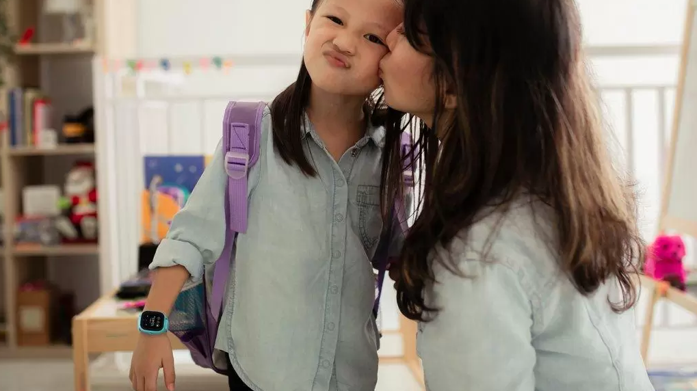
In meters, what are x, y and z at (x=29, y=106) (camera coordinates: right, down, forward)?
(-1.37, -0.38, 3.00)

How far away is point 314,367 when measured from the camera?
3.18 ft

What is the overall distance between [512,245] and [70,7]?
9.08 feet

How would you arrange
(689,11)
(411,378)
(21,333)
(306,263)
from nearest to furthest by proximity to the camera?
(306,263) → (411,378) → (689,11) → (21,333)

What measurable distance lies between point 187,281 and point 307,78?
344mm

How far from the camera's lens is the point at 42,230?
304cm

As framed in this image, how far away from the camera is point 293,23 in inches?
136

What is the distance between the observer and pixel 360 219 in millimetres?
1017

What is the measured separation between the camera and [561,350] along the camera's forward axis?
29.5 inches

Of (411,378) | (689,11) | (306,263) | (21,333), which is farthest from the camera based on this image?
(21,333)

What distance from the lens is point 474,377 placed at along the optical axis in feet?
2.27

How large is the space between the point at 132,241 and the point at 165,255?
163 cm

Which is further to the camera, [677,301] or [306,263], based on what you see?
[677,301]

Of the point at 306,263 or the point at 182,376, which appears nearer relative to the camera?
the point at 306,263

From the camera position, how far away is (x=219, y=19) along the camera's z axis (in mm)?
3447

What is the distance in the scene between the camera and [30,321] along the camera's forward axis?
3073 mm

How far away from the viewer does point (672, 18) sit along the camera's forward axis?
3.37m

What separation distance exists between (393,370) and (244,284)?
2.90 feet

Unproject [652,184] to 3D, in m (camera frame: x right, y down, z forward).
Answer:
(1.51, -0.06, 3.46)

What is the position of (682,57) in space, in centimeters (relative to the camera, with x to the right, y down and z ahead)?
(101, -42, 209)

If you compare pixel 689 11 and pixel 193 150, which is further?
pixel 193 150

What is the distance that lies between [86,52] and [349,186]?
256 cm

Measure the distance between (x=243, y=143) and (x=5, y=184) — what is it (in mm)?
2440
